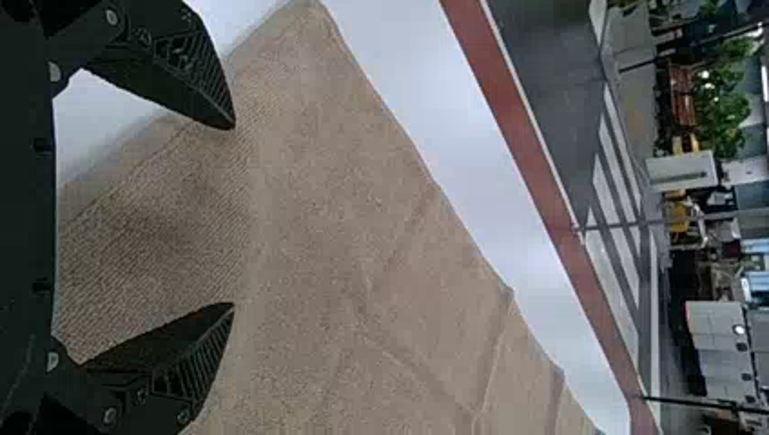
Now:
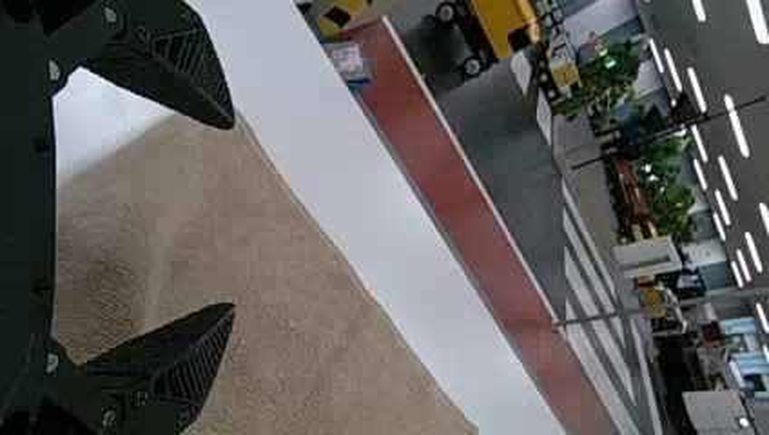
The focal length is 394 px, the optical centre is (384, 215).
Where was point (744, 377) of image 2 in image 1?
[752, 293]
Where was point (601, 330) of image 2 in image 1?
[618, 238]
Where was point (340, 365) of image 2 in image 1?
[418, 211]
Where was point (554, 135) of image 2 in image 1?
[605, 31]
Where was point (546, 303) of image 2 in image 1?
[569, 209]
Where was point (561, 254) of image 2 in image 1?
[591, 162]
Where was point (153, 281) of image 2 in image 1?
[300, 129]
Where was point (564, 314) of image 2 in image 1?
[585, 220]
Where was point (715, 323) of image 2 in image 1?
[737, 241]
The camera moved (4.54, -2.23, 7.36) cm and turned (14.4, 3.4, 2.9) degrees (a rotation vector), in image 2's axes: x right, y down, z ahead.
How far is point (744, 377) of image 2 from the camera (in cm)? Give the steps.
In image 1: (752, 293)
Lens distortion: small
With the camera's turn undone = (752, 293) rotated by (-14.4, -3.4, -2.9) degrees = (742, 377)
Parallax in x = 742 − 744 = -2 px, too small to triangulate
Estimated depth ≈ 775.6 cm
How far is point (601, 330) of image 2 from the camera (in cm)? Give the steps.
In image 1: (618, 238)
Lens distortion: small
With the camera's turn undone = (618, 238) rotated by (-14.4, -3.4, -2.9) degrees = (600, 327)
Parallax in y = 327 − 330 = -3 px, too small to triangulate
Estimated depth ≈ 470.2 cm
